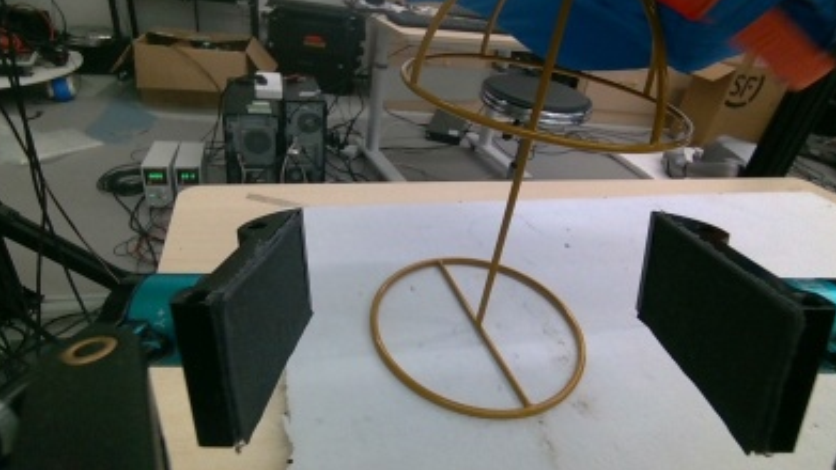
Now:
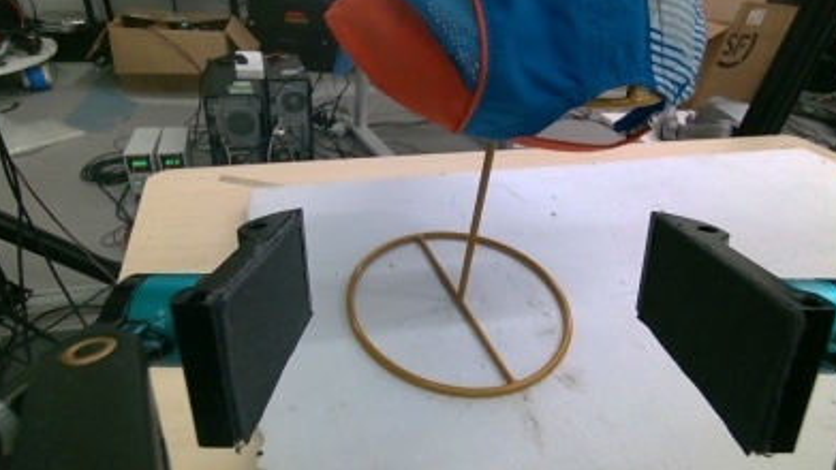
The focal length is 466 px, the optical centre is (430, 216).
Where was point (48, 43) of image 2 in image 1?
[74, 56]
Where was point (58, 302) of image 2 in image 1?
[71, 308]
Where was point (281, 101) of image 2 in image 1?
[296, 122]
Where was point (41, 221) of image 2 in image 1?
[61, 229]
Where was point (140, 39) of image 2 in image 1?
[163, 56]
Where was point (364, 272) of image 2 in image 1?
[387, 293]
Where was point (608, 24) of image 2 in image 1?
moved
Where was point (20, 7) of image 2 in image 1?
[51, 21]
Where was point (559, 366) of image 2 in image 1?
[573, 392]
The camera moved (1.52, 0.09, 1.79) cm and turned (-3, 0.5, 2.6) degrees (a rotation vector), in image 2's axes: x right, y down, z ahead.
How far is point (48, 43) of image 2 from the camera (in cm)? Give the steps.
In image 1: (74, 56)
Lens distortion: small
Corrected for the turn = (74, 56) rotated by (3, -0.5, -2.6) degrees = (53, 44)
Disparity in x = 53 - 48 = 5 px, too small to triangulate
Estimated depth ≈ 232.3 cm
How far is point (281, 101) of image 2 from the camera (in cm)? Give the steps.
In image 1: (296, 122)
Lens distortion: small
Corrected for the turn = (296, 122) rotated by (3, -0.5, -2.6) degrees = (285, 102)
Disparity in x = 285 - 281 = 4 px, too small to triangulate
Estimated depth ≈ 166.1 cm
